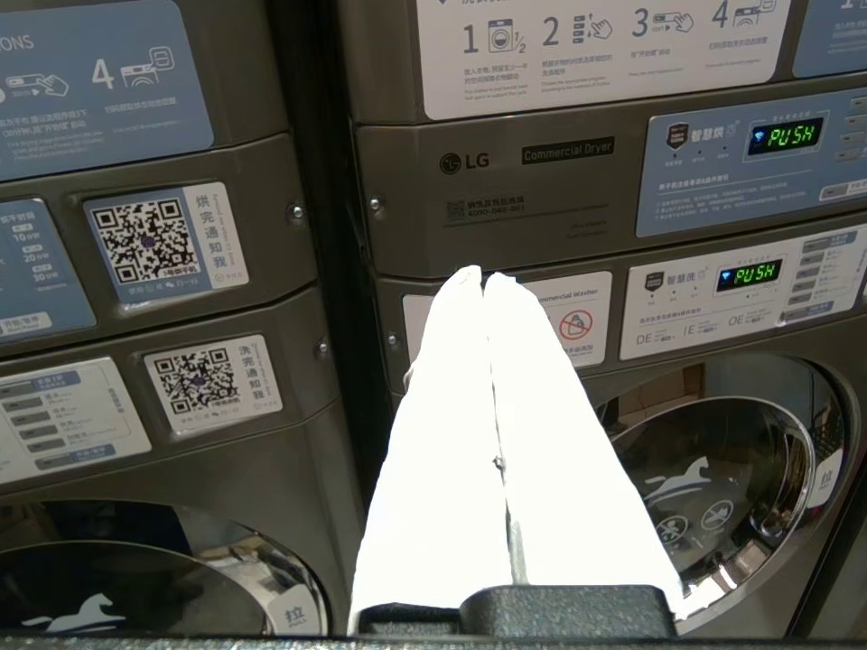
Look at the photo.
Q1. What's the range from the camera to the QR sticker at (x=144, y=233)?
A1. 437 mm

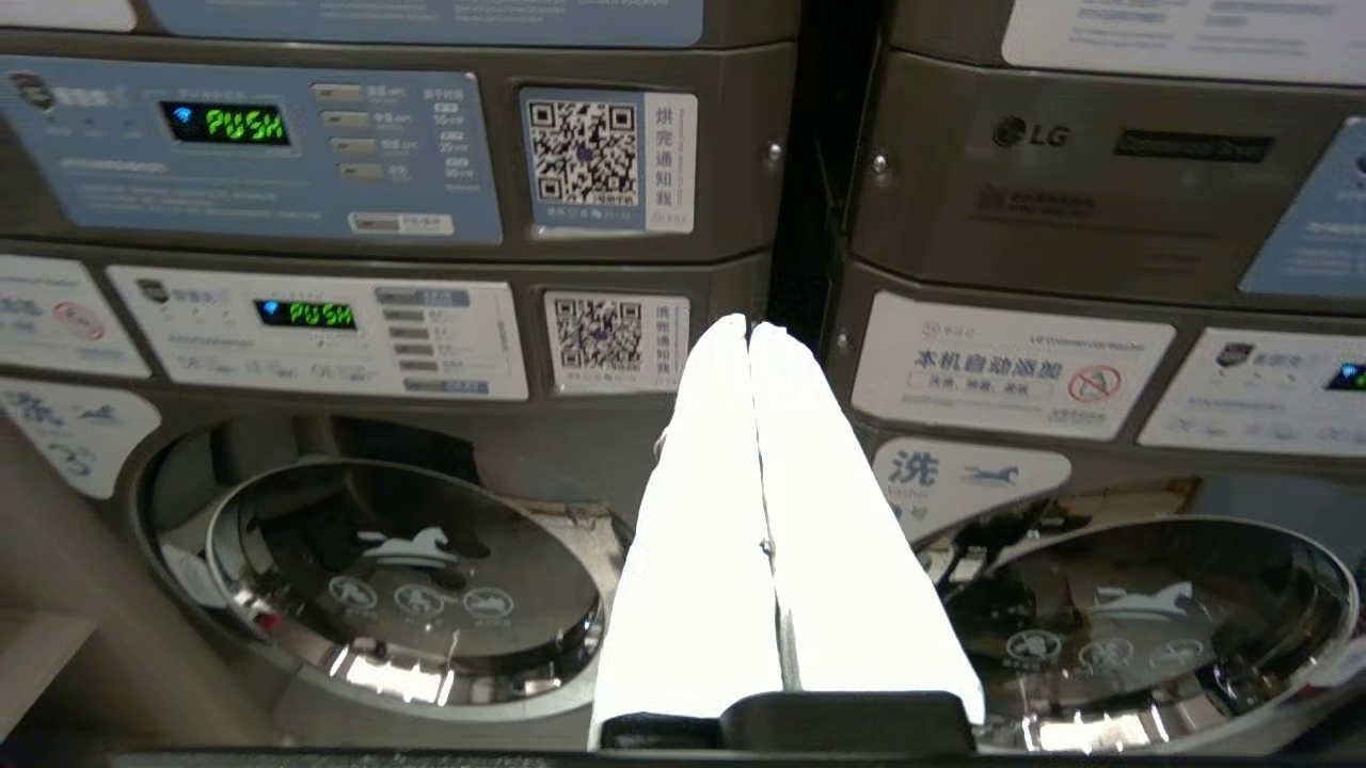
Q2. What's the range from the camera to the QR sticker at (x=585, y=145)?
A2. 403 mm

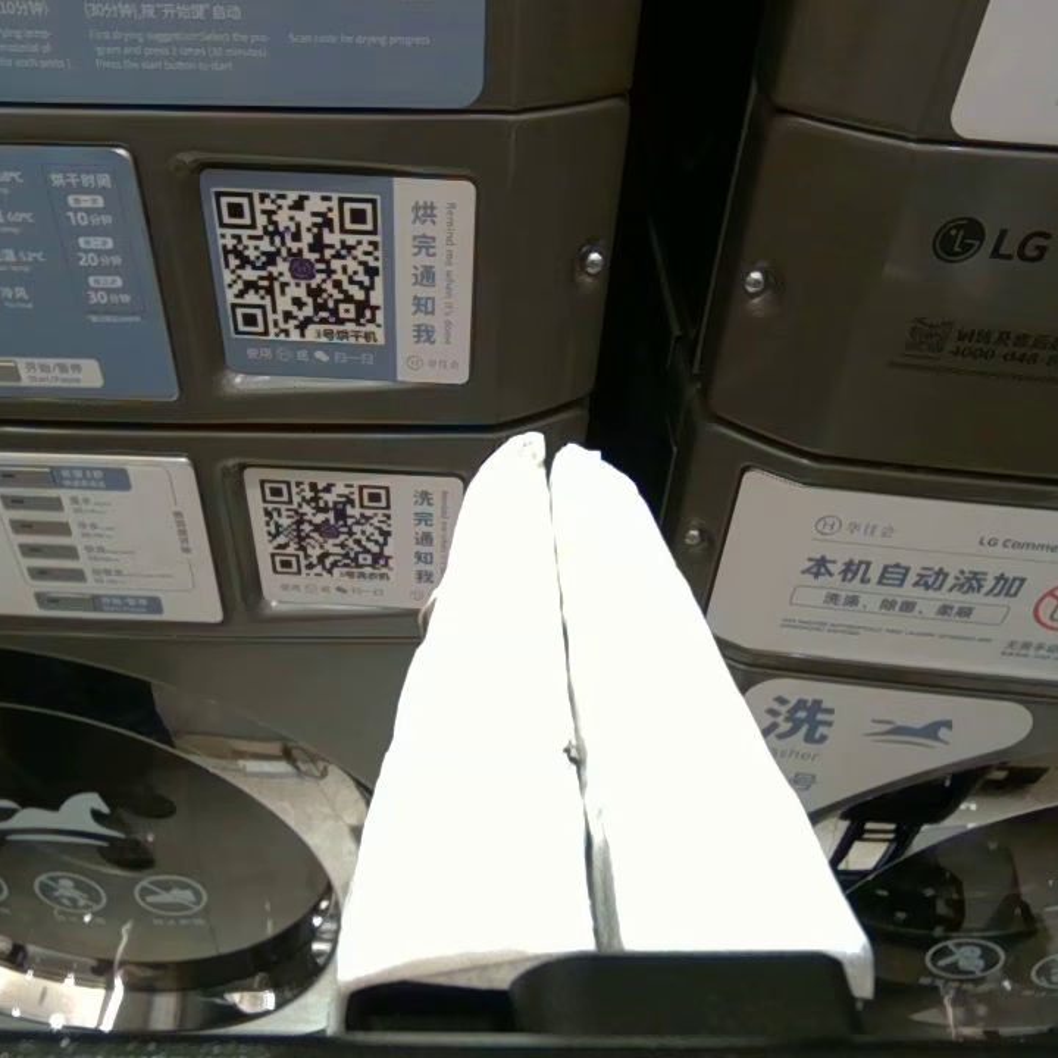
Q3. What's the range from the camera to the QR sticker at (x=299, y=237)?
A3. 356 mm

